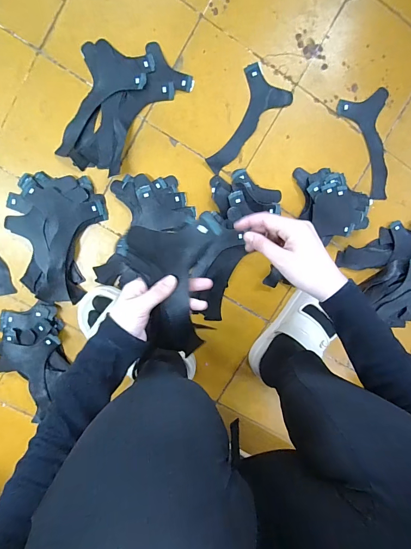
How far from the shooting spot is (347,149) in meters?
0.591

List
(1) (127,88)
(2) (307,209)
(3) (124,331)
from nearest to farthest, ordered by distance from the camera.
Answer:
1. (3) (124,331)
2. (1) (127,88)
3. (2) (307,209)

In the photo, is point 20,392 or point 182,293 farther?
point 20,392

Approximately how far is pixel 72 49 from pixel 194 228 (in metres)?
0.418

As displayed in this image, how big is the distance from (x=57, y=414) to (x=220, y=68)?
580 millimetres

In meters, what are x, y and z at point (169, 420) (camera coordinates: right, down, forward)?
(-0.032, 0.129, 0.281)

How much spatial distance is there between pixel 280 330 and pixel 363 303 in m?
0.234

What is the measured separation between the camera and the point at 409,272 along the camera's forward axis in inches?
23.84

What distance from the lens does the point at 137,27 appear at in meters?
0.527

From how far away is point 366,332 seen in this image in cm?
35.5

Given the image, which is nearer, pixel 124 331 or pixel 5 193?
pixel 124 331

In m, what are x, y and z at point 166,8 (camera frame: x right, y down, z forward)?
(-0.065, -0.446, 0.526)

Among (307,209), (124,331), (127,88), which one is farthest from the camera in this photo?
(307,209)

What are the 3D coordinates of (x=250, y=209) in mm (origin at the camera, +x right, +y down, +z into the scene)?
(83, -119, 574)

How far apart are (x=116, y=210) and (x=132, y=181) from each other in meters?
0.058

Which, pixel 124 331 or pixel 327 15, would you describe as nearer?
pixel 124 331

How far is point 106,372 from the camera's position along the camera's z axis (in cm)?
34.0

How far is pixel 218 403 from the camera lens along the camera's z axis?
2.141ft

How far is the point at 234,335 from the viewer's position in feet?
2.119

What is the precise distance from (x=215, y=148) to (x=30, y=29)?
0.353 metres

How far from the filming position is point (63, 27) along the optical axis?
0.517 meters

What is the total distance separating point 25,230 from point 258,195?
0.423 m

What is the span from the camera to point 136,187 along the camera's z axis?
0.558 m
